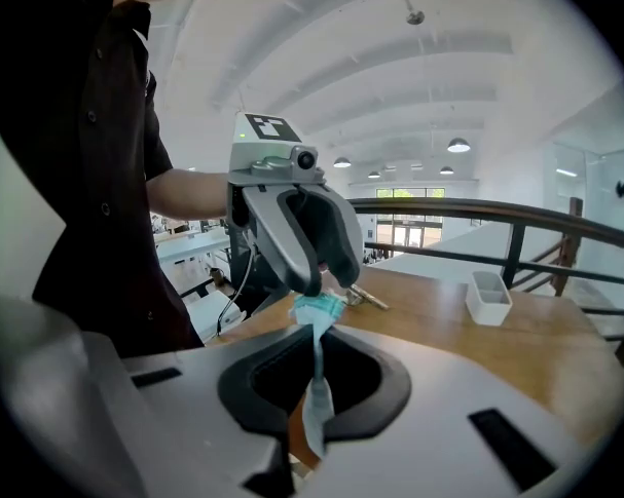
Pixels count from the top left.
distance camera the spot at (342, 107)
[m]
3.0m

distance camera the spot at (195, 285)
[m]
0.8m

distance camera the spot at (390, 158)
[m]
5.0m

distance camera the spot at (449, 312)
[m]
0.3m

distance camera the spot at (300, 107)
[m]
3.1m

